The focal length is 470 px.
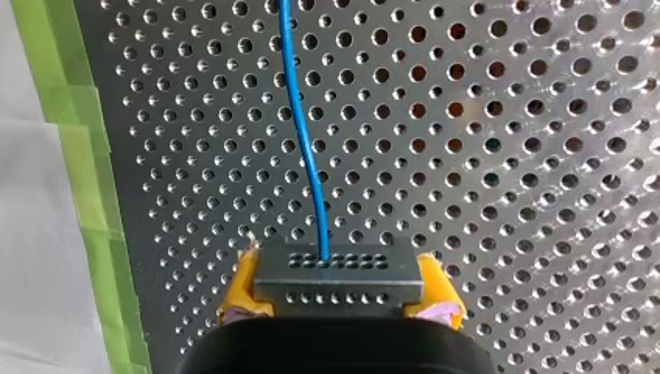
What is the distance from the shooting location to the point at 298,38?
26.7cm

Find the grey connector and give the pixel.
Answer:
(338, 276)

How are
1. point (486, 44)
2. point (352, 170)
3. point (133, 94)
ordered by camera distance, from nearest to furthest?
point (486, 44) → point (352, 170) → point (133, 94)

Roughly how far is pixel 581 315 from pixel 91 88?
34.5 centimetres

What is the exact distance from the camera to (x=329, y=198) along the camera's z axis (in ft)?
0.980

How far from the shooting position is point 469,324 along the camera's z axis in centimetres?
30.5

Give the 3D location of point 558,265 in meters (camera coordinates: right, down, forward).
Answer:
(0.132, 0.038, 0.274)

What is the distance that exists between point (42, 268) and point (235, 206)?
0.210 m

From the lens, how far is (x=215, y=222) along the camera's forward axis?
330 mm

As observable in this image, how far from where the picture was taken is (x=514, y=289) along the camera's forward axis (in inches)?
11.30

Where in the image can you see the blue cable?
(304, 133)

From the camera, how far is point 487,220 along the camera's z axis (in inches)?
10.86

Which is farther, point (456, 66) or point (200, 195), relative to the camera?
point (200, 195)

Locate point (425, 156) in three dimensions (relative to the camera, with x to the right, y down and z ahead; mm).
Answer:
(54, -25, 272)

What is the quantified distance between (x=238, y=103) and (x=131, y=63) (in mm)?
76

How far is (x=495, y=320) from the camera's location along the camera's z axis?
0.298 meters

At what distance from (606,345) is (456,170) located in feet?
0.464

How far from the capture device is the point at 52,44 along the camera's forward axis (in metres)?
0.313

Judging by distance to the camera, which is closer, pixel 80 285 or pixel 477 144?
pixel 477 144
